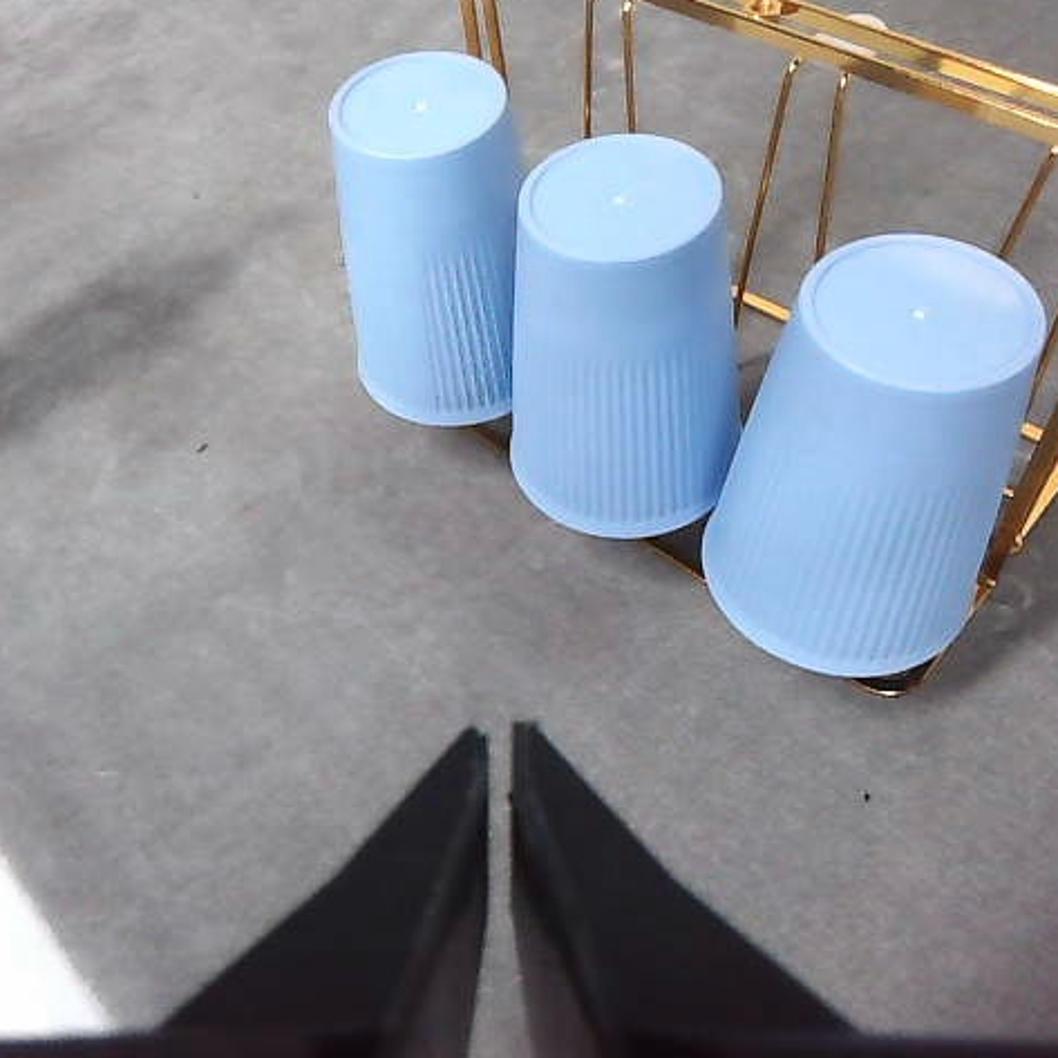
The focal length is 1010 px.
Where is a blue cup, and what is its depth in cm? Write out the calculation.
Position in the image: (423, 135)
Edge pixels: (415, 55), (456, 424)
Apparent size = √((456 - 415)² + (424 - 55)²) = 371 px
Physical size ≈ 12.3 cm
Depth = focal length × physical size / apparent size = 1010 × 12.3 / 371 = 33.5 cm
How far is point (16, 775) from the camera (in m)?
0.37
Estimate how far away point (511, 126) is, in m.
0.32
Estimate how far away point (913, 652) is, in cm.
29.9
